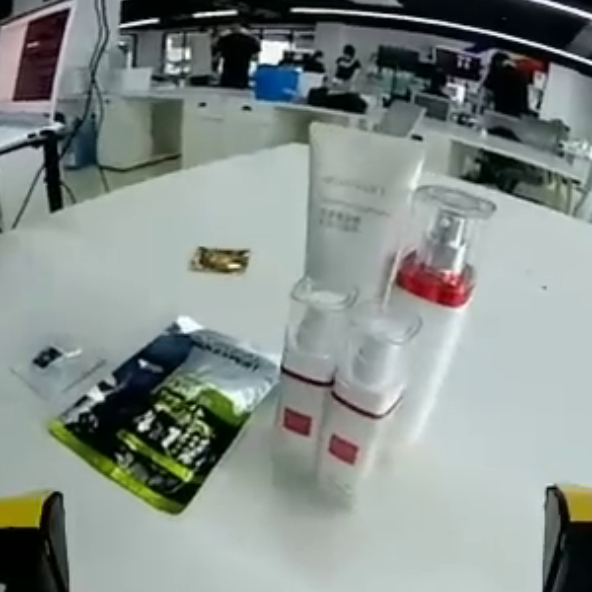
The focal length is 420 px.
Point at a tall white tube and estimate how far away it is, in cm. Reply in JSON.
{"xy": [362, 210], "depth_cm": 20.5}
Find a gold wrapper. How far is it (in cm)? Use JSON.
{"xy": [220, 259], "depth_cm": 47.8}
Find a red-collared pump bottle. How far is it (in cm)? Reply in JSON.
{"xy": [435, 289], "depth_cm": 19.3}
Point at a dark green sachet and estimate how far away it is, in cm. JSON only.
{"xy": [166, 409], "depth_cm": 26.9}
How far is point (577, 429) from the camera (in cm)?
28.6
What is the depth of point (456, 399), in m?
0.311
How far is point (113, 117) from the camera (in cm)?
310.2
